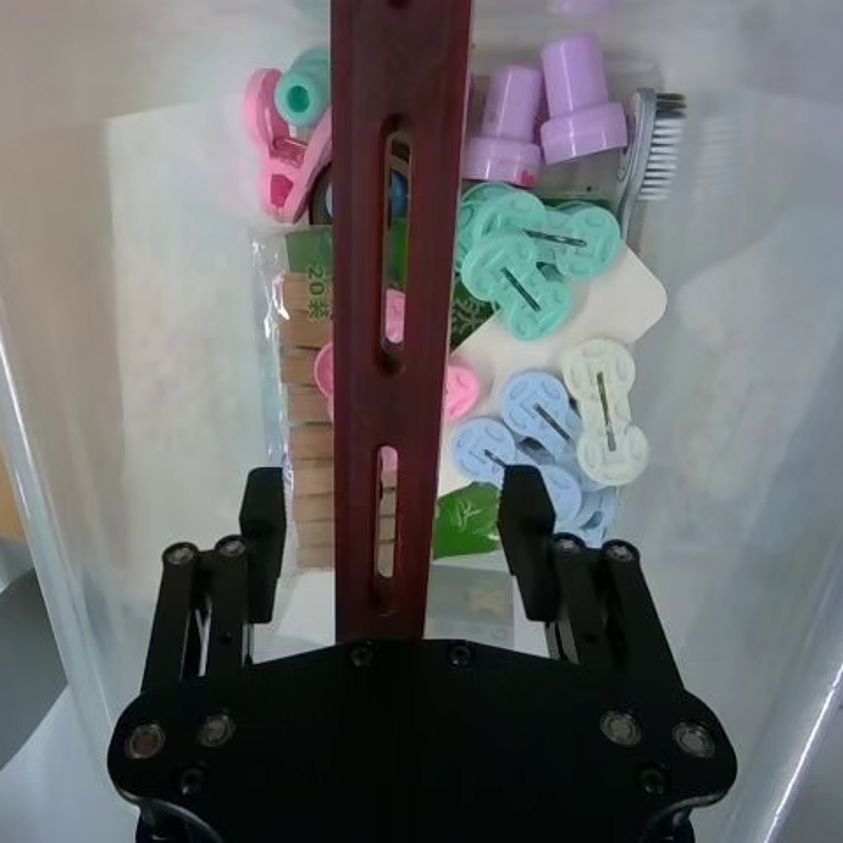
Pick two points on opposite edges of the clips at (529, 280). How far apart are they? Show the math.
Physical size ≈ 4.5 cm
Edges: (517, 335), (547, 204)
Size in pixels = √((547 - 517)² + (335 - 204)²) = 134 px
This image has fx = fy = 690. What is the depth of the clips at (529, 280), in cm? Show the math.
Depth = focal length × physical size / size in pixels = 690 × 4.5 / 134 = 23.2 cm
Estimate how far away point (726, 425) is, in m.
0.28
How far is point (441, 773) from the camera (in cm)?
10.4
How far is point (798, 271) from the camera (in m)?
0.24
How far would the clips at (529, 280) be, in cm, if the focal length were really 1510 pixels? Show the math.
Depth = focal length × physical size / size in pixels = 1510 × 4.5 / 134 = 50.7 cm
